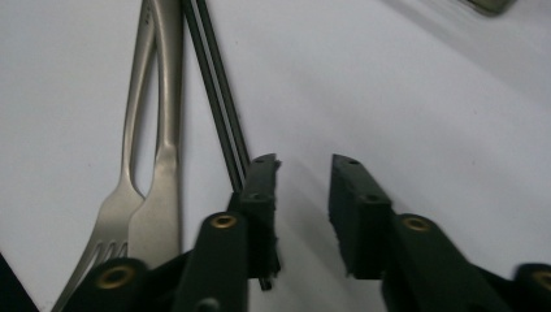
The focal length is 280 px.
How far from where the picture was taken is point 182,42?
16.0 cm

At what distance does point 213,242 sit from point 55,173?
12.2cm

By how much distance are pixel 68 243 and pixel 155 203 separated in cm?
4.3

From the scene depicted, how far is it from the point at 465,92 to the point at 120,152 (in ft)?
0.577

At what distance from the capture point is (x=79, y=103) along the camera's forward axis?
0.151 meters

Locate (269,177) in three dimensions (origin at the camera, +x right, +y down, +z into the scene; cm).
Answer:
(-0.2, 0.7, 8.7)

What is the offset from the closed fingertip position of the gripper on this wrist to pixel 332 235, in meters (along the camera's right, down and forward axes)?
(0.016, 0.028, 0.010)

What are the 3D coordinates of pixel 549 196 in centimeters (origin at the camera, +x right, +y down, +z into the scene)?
(12.0, 1.8, 12.3)

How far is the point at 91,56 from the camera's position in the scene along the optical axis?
0.161m

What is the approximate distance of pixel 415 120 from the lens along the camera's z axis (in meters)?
0.138

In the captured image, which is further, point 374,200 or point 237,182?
point 237,182

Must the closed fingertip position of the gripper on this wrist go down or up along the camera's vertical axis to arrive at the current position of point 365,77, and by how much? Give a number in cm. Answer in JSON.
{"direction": "up", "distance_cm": 4.7}

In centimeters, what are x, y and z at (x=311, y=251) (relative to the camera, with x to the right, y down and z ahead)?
(1.5, 4.1, 12.1)

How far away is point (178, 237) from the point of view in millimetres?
125

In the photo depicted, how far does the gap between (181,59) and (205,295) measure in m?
0.138

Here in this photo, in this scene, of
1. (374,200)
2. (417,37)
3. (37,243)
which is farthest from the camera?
(417,37)

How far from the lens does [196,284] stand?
51mm

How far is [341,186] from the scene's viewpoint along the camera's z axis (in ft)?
0.282

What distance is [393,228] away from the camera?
0.222 feet

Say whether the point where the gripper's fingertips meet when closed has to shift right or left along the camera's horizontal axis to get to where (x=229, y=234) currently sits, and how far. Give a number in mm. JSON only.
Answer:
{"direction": "left", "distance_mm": 19}

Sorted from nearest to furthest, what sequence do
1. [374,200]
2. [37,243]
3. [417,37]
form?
[374,200], [37,243], [417,37]

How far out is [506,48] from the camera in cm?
14.7

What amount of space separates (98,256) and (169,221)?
0.111 ft

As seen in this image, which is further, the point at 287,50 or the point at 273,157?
the point at 287,50

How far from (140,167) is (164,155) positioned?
0.013 meters

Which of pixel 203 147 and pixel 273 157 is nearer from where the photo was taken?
pixel 273 157

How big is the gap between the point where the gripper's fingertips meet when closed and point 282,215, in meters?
0.025
